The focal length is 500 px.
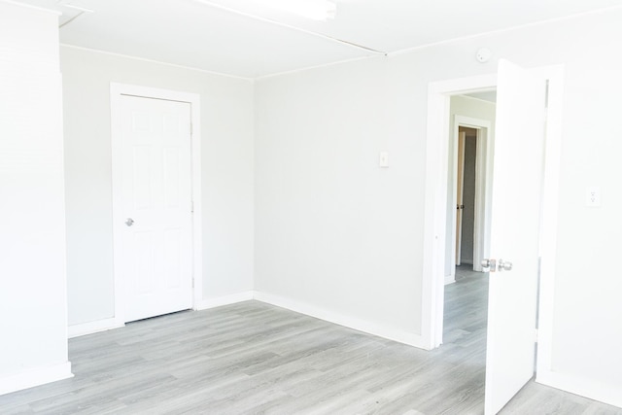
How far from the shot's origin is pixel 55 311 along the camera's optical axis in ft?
10.4

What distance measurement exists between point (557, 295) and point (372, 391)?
50.9 inches

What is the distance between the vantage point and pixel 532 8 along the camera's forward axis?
2.86 meters

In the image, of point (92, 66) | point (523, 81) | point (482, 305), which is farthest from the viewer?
point (482, 305)

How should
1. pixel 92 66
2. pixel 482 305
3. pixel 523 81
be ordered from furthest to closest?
pixel 482 305, pixel 92 66, pixel 523 81

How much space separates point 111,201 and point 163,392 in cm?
184

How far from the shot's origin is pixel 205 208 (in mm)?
4887

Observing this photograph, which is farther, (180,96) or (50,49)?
(180,96)

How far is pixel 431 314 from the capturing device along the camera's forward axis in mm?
3764

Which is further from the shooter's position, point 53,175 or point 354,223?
point 354,223

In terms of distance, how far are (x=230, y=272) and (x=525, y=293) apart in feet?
9.82

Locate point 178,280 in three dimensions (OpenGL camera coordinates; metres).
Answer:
(-1.26, -0.69, -4.75)

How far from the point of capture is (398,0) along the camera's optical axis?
9.07 ft

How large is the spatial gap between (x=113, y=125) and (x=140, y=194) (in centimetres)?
64

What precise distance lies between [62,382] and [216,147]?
8.32ft

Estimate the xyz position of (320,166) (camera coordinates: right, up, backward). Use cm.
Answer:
(8, 37, -457)

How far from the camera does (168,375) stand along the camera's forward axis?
3.29 metres

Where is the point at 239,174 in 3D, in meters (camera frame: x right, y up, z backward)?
(-0.74, 0.34, -5.14)

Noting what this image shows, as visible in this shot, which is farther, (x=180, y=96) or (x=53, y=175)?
(x=180, y=96)

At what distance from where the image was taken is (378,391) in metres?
3.07

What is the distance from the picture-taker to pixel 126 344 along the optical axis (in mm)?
3879

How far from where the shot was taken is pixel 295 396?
3.00 m

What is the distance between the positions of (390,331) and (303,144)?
6.16 feet
